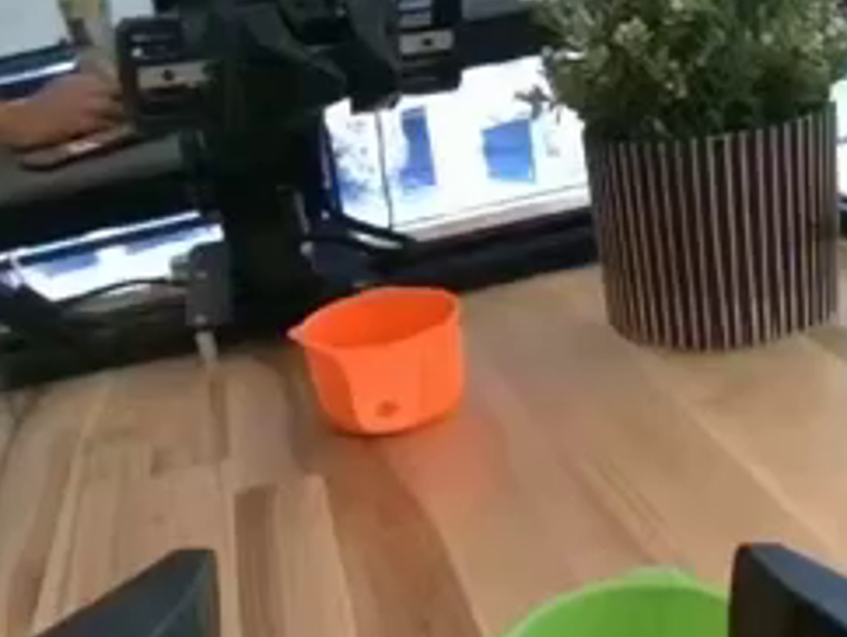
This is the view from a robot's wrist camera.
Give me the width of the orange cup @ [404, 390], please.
8.2 cm
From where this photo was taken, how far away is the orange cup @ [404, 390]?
57.9 cm
